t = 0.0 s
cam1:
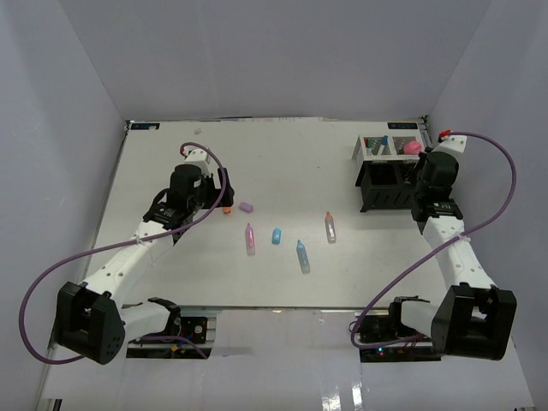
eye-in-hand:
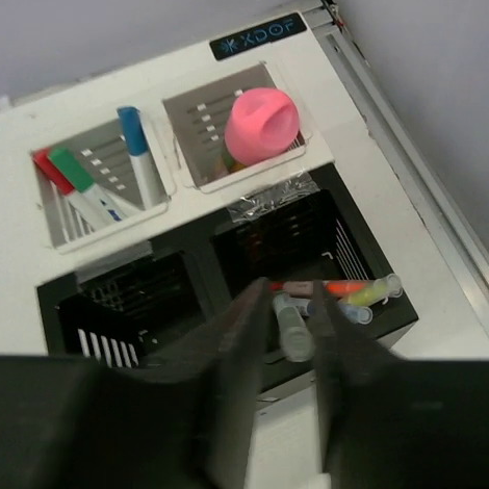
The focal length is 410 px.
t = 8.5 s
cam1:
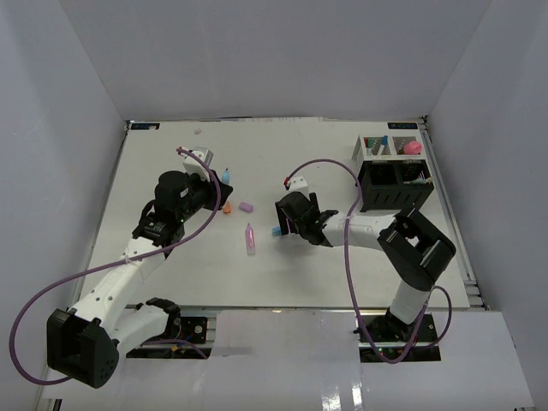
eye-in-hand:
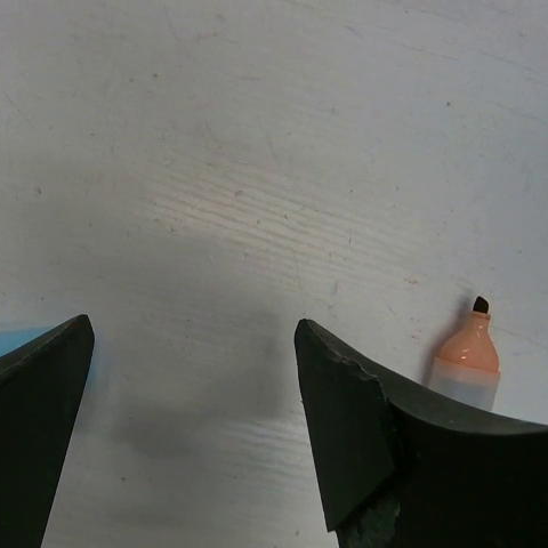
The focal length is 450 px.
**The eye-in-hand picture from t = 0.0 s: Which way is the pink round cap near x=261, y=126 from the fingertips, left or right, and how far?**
Left: 20 millimeters

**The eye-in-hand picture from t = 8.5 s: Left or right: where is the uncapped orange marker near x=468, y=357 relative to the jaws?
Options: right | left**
right

